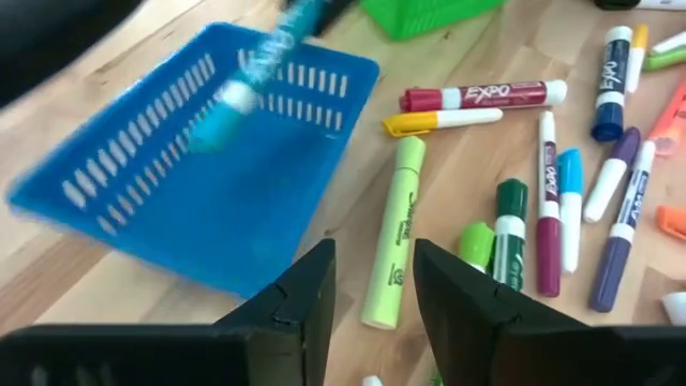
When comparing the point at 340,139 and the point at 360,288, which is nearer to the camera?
the point at 340,139

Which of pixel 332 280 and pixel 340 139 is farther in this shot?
pixel 340 139

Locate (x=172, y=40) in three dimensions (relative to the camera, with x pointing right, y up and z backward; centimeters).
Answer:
(-14.4, 13.0, -28.7)

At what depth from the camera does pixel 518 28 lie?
308mm

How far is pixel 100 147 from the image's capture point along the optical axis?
16.9cm

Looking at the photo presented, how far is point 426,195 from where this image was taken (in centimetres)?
22.3

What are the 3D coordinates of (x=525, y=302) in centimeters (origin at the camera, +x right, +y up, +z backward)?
(3.5, -2.0, -6.6)

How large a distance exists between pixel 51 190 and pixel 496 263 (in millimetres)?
220

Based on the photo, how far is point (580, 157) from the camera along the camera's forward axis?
241mm

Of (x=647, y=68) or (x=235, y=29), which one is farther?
(x=647, y=68)

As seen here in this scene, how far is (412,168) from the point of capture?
0.701ft

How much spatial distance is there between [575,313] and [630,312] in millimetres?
32

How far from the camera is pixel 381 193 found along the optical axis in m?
0.223

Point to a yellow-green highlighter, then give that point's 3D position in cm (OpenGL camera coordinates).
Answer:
[391,252], at (2.5, -3.0, -18.6)

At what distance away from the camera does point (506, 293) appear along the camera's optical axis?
0.229ft

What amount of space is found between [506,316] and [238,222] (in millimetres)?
174

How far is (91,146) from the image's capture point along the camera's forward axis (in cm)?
16.5

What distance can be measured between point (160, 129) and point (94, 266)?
0.086 meters
